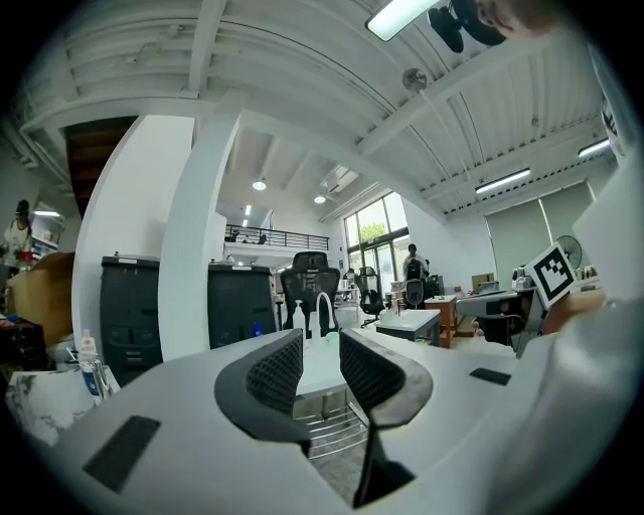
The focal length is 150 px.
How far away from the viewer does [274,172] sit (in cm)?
561.1

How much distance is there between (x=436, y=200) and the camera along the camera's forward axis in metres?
3.17

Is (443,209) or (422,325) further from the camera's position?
(443,209)

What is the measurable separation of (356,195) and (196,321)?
21.106 ft

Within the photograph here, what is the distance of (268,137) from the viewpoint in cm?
408.9

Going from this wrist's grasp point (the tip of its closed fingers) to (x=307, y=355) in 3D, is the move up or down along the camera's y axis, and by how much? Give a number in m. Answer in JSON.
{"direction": "down", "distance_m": 0.505}

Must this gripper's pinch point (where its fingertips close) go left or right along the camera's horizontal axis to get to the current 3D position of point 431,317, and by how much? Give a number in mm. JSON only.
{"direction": "right", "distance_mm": 1073}

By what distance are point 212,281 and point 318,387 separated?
35.30 inches

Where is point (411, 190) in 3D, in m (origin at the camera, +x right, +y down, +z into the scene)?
(1.667, -1.230, 2.484)

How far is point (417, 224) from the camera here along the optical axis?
15.201ft

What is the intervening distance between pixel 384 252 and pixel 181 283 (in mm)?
5950

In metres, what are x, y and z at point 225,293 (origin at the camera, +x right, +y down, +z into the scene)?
(-0.656, 0.254, 0.924)

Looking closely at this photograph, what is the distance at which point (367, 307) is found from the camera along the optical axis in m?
2.63

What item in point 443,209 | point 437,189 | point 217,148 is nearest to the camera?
point 217,148

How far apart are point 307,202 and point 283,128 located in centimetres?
645.7

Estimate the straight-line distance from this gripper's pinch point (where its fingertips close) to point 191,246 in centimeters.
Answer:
83.4

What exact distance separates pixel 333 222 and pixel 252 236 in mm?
4032

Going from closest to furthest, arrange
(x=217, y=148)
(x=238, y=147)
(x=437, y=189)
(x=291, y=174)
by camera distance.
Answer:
(x=217, y=148)
(x=437, y=189)
(x=238, y=147)
(x=291, y=174)

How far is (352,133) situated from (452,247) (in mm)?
4327

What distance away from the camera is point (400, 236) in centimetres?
514.2

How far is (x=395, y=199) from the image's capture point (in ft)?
17.46

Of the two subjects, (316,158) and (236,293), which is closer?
(236,293)

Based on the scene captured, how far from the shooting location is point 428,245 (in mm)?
4336

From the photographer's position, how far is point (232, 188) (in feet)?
18.03

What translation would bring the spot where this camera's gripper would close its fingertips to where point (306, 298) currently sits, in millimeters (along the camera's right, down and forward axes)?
(-147, 323, 1212)

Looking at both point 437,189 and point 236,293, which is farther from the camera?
point 437,189

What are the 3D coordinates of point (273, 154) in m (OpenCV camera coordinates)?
(-1.749, -3.659, 4.726)
